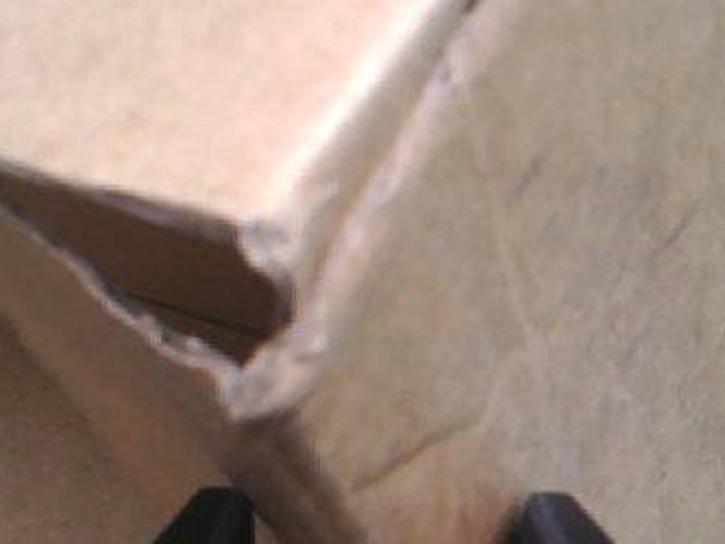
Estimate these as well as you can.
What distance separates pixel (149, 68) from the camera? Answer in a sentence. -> Pixel (149, 68) lies at roughly 8.3 centimeters from the camera.
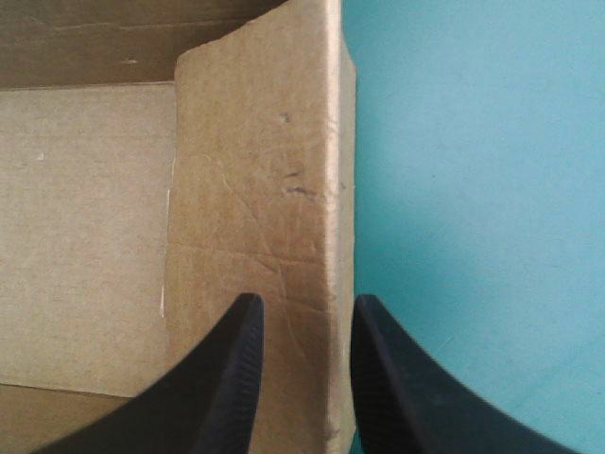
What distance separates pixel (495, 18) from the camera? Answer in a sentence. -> Pixel (495, 18) lies at roughly 23.6 centimeters from the camera.
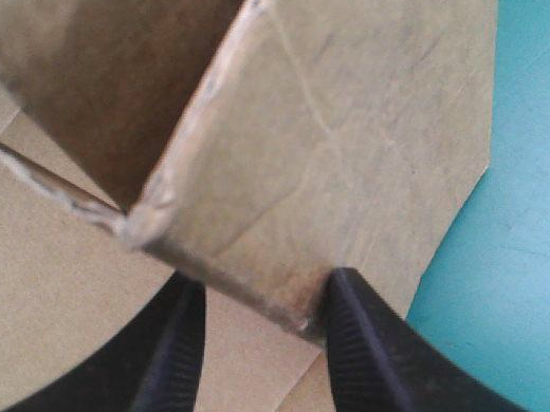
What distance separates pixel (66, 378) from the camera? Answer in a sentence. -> Pixel (66, 378) lies at roughly 7.6 centimeters from the camera.
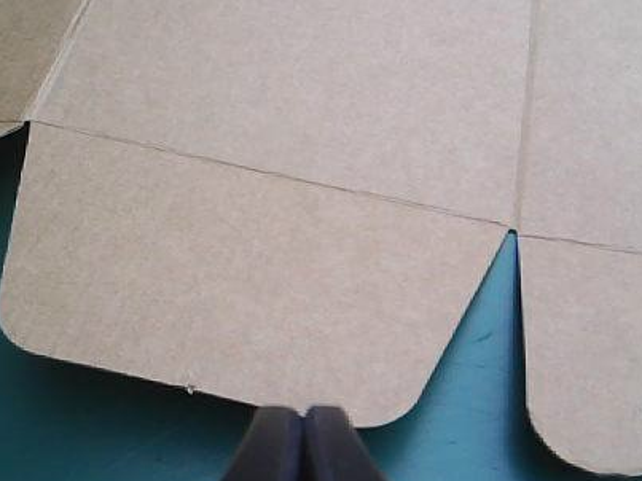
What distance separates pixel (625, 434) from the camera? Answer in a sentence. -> Pixel (625, 434) lies at roughly 24.7 centimeters from the camera.
